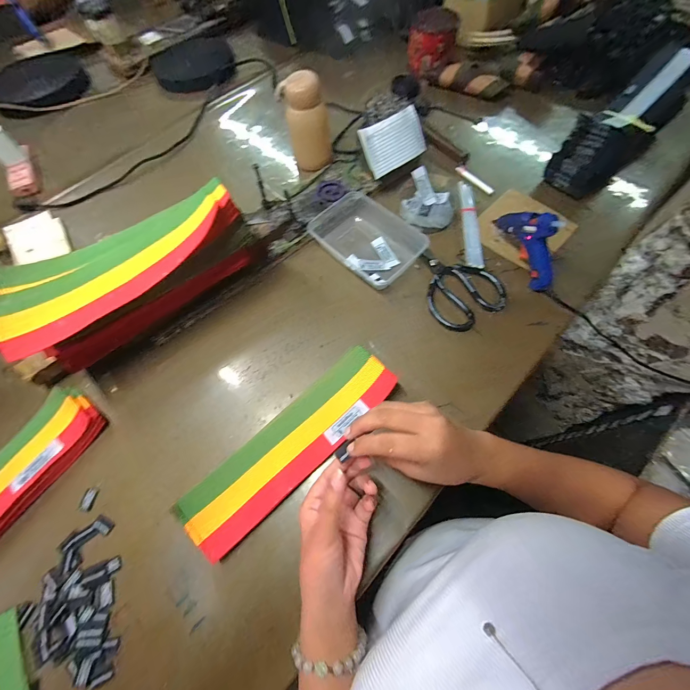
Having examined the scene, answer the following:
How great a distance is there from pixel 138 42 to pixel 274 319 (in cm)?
92.1

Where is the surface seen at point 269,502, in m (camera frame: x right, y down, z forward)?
(-0.087, 0.182, 0.359)

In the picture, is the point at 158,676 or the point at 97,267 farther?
the point at 97,267

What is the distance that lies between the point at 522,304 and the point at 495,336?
0.230ft

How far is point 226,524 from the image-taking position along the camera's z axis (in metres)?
0.35

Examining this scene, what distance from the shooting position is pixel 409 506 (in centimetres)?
37.6

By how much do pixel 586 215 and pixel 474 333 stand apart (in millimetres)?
332

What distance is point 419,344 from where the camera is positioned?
45.4 cm

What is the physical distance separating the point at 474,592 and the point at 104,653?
0.38 metres

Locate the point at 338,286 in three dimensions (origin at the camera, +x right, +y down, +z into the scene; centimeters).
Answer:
(-1.1, -9.4, 50.1)

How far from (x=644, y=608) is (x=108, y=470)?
516mm

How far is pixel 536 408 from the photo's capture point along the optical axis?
0.81 metres

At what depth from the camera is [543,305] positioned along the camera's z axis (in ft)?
1.50

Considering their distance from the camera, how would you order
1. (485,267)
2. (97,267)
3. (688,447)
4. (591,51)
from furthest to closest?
(591,51) > (688,447) > (485,267) > (97,267)

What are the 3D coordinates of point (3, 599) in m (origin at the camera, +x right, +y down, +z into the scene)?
(-0.373, 0.279, 0.340)

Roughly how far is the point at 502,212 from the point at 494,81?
0.30 meters

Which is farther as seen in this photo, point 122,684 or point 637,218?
point 637,218

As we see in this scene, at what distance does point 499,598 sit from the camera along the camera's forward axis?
0.21 m

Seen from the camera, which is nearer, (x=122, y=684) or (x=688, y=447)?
(x=122, y=684)

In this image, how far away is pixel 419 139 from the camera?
0.51 metres

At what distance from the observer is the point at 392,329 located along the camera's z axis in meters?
0.47

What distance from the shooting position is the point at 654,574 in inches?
7.79

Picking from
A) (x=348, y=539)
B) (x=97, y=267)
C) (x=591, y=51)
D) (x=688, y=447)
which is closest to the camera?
(x=348, y=539)
